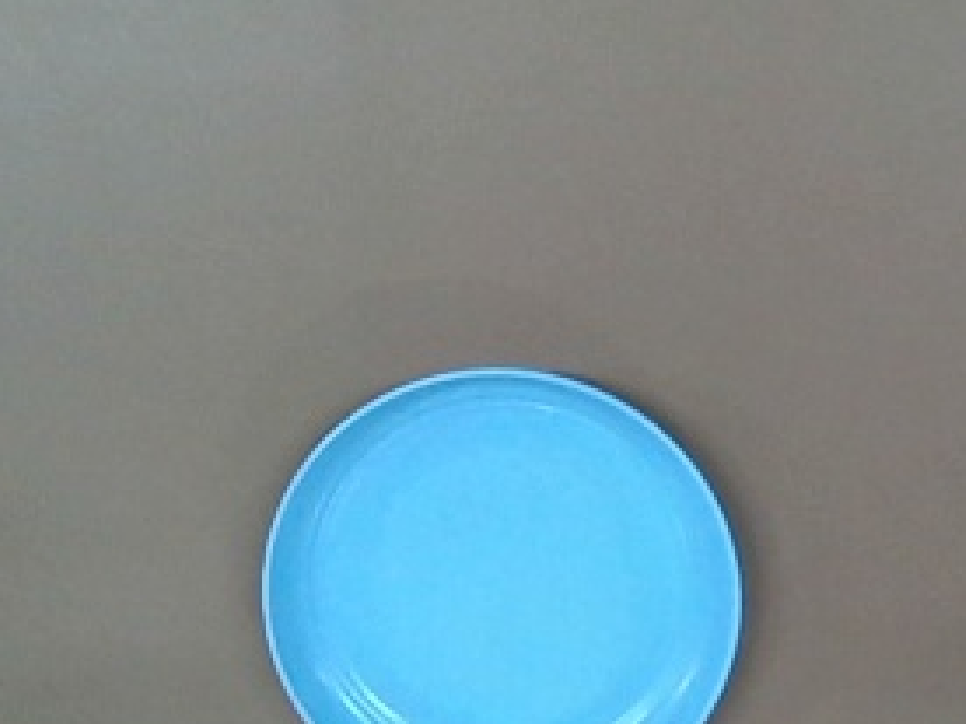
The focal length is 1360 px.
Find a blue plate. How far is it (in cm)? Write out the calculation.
Pixel: (505, 575)
Edge pixels: (264, 598), (740, 598)
Span in the image = 740 − 264 = 476 px
Physical span ≈ 20.0 cm
Depth = focal length × physical span / span in the image = 1360 × 20.0 / 476 = 57.1 cm
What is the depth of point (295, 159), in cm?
55.0
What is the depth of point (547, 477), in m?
0.566
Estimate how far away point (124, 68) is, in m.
0.545
